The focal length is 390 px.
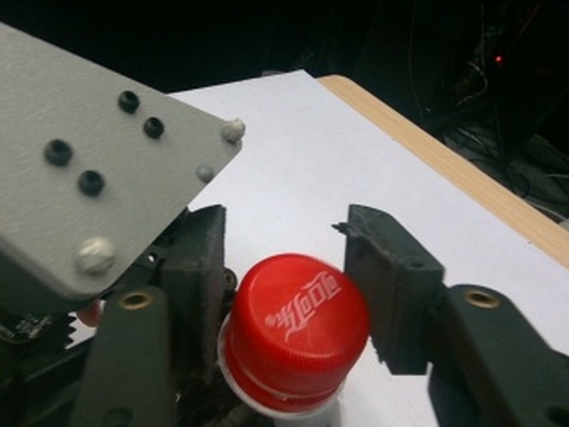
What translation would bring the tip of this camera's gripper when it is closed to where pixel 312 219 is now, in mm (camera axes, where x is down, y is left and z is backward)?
(0, -27, -278)

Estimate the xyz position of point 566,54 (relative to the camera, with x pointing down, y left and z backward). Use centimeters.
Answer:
(-57.4, -101.0, -147.4)

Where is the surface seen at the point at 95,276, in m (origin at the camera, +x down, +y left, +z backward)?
(0.008, 0.025, -0.049)

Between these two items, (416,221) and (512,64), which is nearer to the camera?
(416,221)

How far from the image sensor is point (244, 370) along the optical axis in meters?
0.088

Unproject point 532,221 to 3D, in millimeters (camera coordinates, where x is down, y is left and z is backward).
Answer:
(10, -299, -493)

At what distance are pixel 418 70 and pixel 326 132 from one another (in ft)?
4.044

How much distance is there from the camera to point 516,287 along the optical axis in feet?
1.253

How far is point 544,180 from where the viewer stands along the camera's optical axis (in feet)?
5.750

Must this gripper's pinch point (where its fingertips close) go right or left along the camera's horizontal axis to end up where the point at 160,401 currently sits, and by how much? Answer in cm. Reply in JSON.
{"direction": "left", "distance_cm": 1.7}

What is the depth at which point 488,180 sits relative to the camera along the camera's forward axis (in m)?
0.536

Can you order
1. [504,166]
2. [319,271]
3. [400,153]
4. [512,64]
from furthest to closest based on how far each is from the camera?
[512,64] > [504,166] > [400,153] > [319,271]

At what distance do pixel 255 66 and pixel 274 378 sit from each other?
5.455 ft

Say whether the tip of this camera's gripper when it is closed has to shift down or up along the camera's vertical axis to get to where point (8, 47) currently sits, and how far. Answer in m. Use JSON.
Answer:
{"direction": "up", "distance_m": 0.030}

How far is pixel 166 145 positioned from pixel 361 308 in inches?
2.31

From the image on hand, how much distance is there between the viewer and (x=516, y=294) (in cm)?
37.6

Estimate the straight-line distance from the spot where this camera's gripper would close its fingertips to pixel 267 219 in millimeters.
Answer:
266

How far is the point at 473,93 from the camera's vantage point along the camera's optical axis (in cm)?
197.4

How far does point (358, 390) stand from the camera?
27.9cm

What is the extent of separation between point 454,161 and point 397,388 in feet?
1.204

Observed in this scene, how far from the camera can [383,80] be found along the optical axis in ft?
5.424

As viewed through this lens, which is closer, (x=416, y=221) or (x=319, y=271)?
(x=319, y=271)

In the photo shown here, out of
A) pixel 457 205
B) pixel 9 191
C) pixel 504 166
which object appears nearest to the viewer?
pixel 9 191

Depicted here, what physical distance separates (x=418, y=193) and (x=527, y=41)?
178.4 cm

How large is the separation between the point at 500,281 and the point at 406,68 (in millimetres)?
1383

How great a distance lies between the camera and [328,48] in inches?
65.55

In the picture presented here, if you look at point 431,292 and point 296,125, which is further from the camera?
point 296,125
